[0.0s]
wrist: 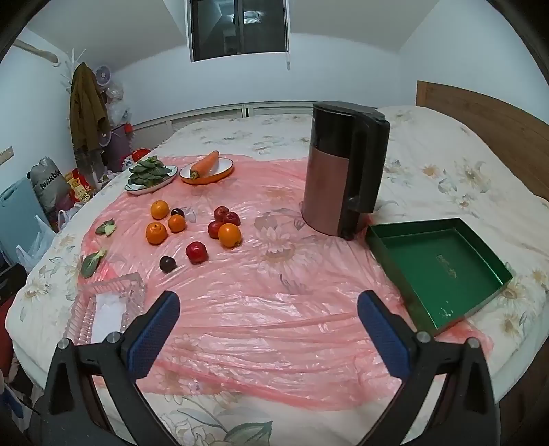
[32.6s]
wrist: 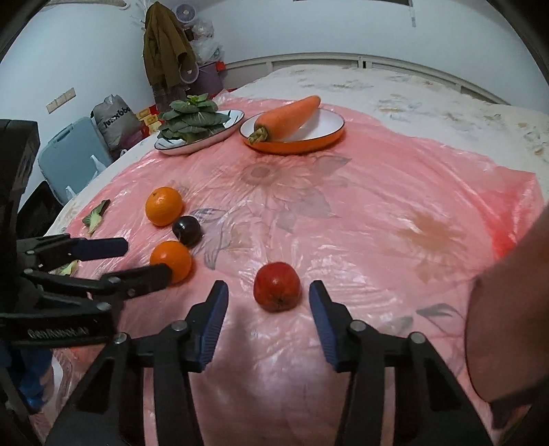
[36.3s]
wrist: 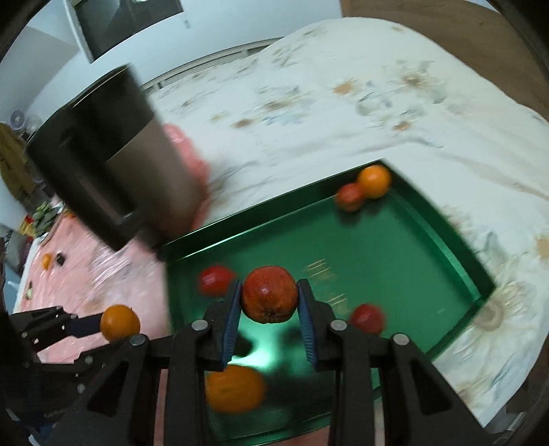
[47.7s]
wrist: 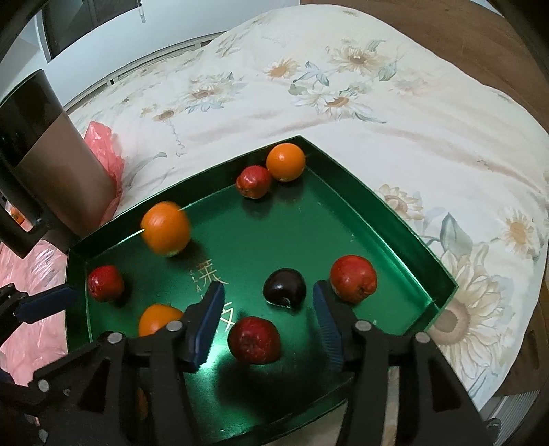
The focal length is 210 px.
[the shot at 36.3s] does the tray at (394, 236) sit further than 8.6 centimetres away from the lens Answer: yes
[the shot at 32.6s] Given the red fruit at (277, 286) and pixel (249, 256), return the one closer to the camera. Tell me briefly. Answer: The red fruit at (277, 286) sits closer.
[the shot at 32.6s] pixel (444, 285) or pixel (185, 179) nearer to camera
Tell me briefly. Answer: Pixel (444, 285).
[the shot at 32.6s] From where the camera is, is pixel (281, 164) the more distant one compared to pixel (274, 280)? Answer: yes
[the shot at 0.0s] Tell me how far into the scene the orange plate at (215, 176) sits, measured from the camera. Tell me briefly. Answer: Estimated at 56.6 centimetres.
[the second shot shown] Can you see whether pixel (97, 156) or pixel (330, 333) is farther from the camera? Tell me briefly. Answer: I think pixel (97, 156).
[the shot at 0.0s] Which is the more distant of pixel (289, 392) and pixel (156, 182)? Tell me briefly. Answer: That's pixel (156, 182).
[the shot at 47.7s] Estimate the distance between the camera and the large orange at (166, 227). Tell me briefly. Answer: It's about 15.2 centimetres away.
